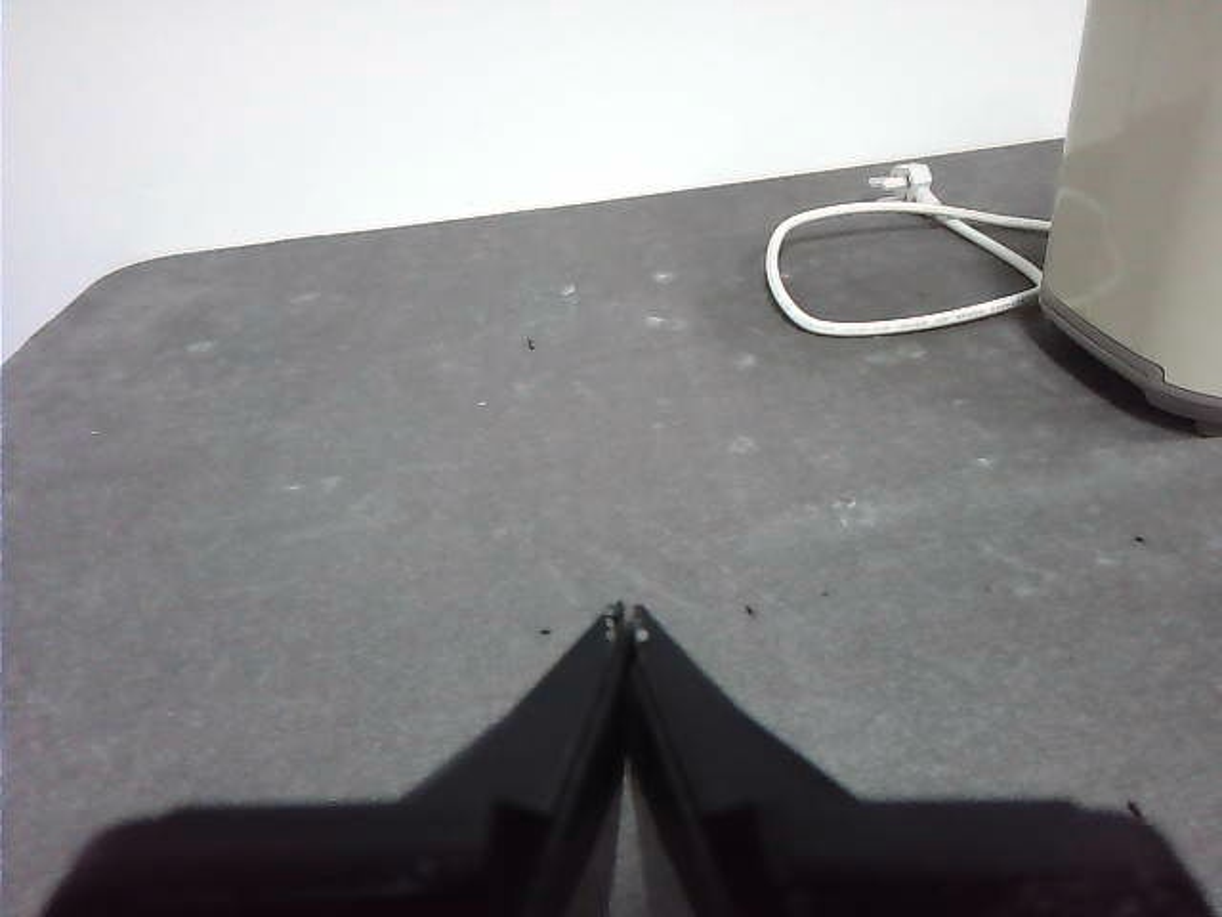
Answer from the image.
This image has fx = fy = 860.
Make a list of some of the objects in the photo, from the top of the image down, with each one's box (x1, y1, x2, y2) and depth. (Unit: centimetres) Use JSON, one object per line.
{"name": "beige plastic appliance", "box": [1041, 0, 1222, 434], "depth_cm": 36.8}
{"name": "white power cord", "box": [766, 162, 1050, 336], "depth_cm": 64.5}

